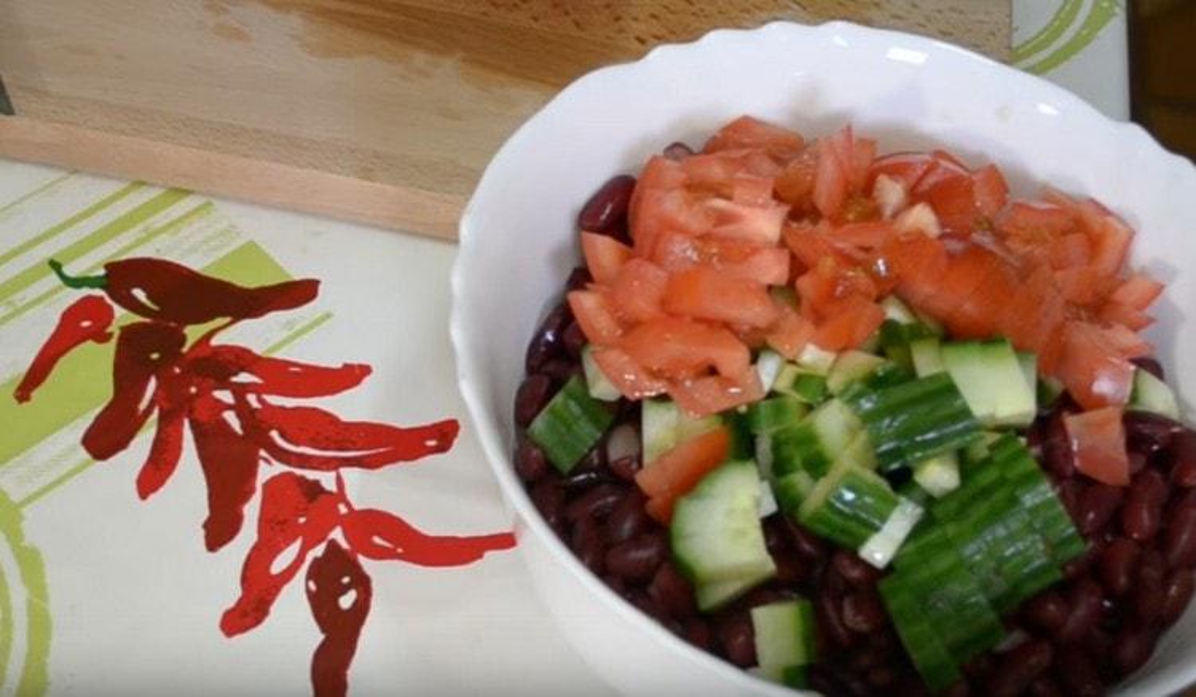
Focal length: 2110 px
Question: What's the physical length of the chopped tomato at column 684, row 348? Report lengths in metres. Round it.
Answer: 0.03 metres

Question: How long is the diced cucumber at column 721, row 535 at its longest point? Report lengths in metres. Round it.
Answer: 0.03 metres

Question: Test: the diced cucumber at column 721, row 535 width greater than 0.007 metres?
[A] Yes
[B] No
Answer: [A]

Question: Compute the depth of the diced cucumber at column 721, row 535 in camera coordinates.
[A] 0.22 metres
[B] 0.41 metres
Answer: [B]

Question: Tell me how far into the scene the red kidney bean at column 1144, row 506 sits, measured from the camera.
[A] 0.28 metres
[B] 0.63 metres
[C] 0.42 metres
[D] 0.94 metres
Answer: [C]

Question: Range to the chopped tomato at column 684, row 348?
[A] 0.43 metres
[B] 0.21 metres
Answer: [A]

